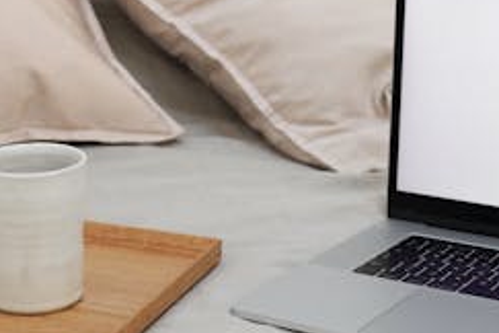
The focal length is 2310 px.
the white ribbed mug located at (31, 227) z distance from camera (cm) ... 149.3
